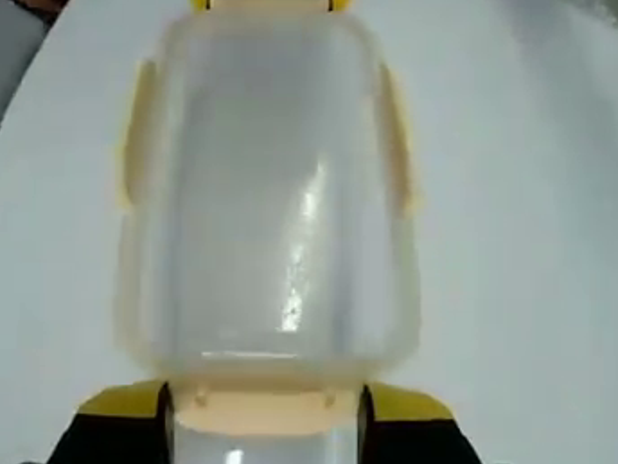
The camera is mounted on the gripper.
Pixel (67,24) sits 26.4 cm from the camera.
The camera's distance to pixel (428,412) comes out to 9.0 cm.
The offset in depth of pixel (572,272) relative to pixel (480,443) is 5.0 cm.
From the look of it, pixel (2,342) is 18.4 cm from the camera.
The camera sees pixel (54,383) at a depth of 18.5 cm.
The estimated depth of pixel (455,374) from the camera is 22.8 cm.
A string stretched from pixel (67,24) to pixel (2,342) would measure 28.5 cm.
